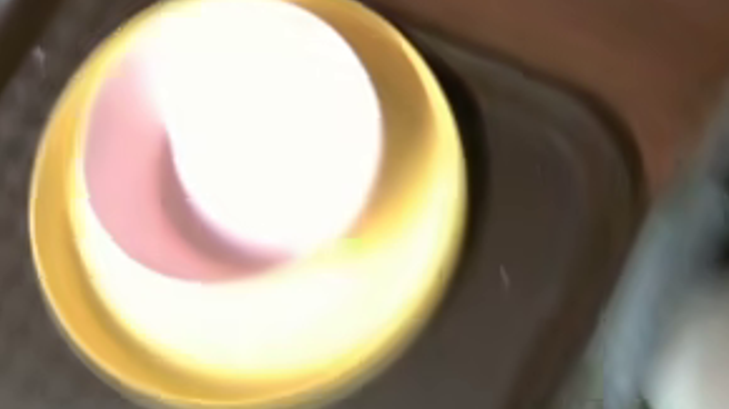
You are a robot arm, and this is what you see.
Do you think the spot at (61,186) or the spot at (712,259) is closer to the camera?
The spot at (712,259).
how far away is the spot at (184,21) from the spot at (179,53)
Approximately 15 mm.
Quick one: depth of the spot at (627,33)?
Approximately 357 mm.
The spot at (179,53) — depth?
Approximately 339 mm.
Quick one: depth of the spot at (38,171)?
Approximately 353 mm.
